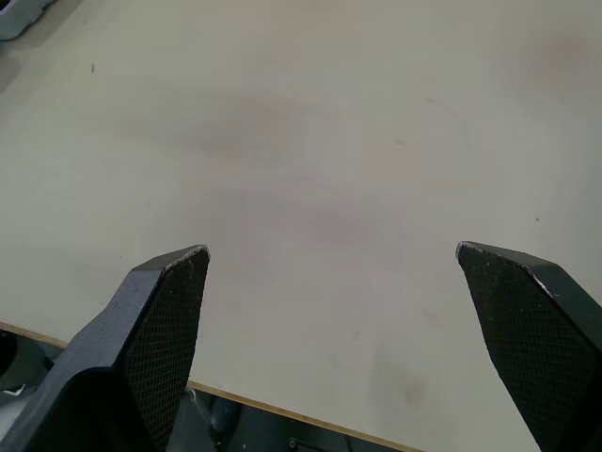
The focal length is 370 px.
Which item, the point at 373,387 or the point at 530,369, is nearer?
the point at 530,369

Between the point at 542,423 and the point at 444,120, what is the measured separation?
208mm

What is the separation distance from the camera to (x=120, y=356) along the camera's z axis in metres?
0.057

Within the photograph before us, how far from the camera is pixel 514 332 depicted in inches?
3.03

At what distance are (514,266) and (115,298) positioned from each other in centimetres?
8.0

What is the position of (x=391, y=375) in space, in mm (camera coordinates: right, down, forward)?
(44, 70, 174)

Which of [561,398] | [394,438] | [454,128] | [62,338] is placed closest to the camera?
[561,398]

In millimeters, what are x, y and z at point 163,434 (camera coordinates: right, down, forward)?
(-26, 39, 68)

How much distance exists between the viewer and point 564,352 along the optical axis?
63 mm

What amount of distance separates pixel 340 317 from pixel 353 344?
0.014m

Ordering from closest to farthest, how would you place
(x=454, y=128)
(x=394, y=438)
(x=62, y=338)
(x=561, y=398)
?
(x=561, y=398), (x=394, y=438), (x=62, y=338), (x=454, y=128)

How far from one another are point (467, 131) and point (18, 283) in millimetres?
281

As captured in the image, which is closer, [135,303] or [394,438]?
[135,303]

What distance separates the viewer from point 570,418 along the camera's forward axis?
6.2cm

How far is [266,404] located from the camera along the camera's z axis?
0.571ft

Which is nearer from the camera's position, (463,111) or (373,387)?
(373,387)

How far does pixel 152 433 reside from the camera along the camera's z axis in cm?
6.4

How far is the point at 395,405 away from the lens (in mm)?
169

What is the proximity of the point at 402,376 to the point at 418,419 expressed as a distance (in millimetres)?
19

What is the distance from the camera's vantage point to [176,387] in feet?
0.246

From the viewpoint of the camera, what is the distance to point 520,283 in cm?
7.5

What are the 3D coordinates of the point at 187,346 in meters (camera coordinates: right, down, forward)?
(-0.025, 0.027, 0.083)
